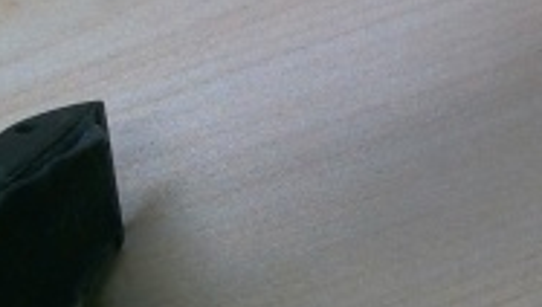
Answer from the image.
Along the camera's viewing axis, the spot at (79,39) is 12.0 centimeters out.
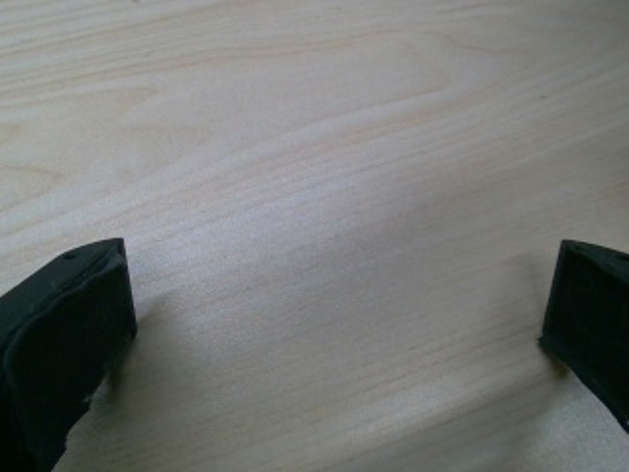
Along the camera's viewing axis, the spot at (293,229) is 11.2 centimeters out.
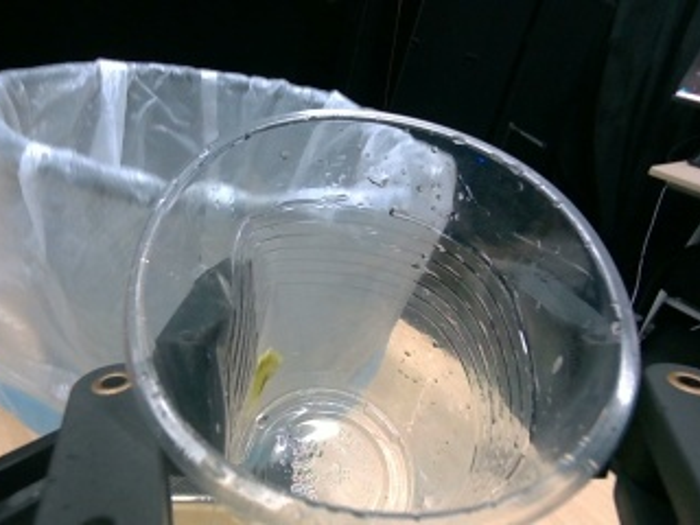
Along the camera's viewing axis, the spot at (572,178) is 213.4 centimeters out.
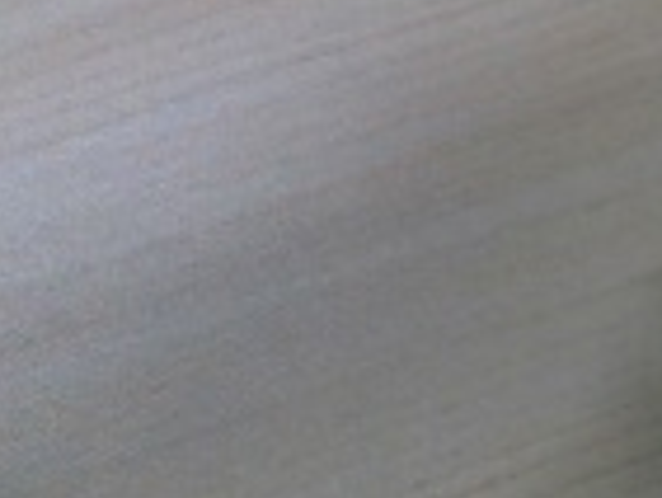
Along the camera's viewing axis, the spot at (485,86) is 12.2 centimeters out.
